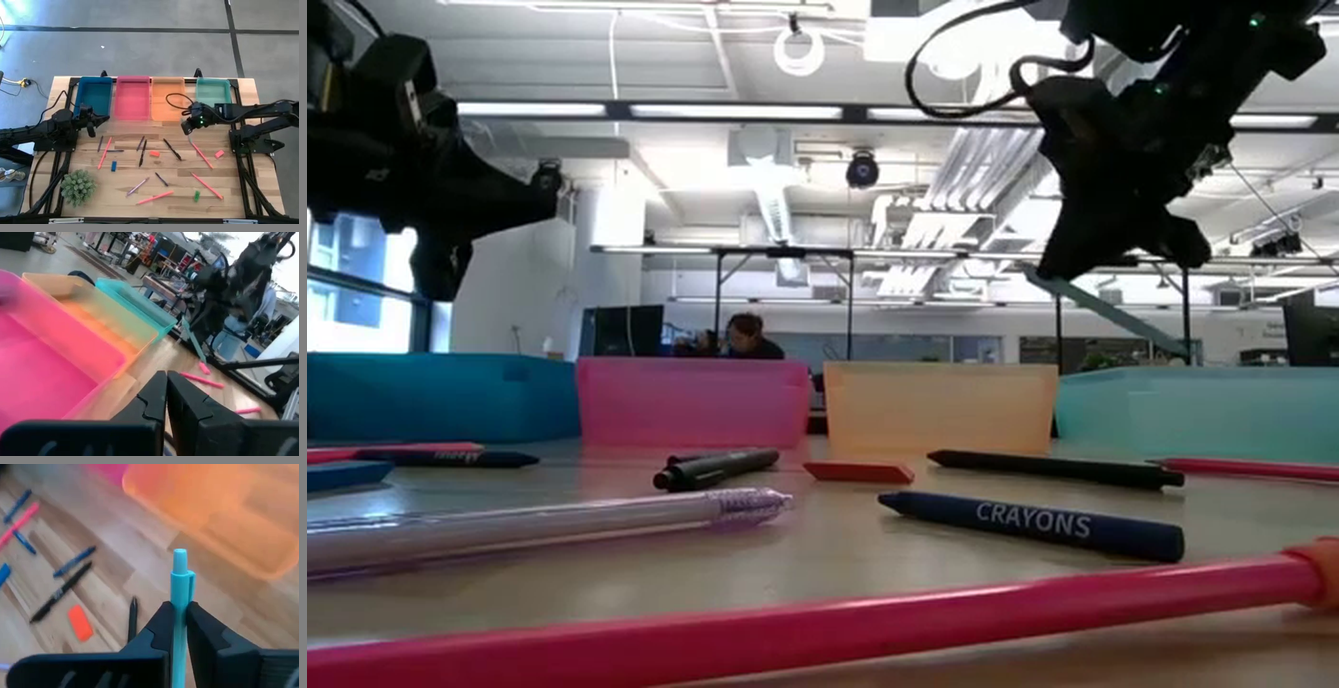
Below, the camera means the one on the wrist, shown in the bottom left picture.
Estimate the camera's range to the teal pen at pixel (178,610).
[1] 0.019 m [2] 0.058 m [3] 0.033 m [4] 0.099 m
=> [4] 0.099 m
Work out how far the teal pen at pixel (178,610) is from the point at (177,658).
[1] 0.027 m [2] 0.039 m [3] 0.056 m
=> [1] 0.027 m
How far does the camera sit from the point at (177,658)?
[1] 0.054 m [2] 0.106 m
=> [2] 0.106 m
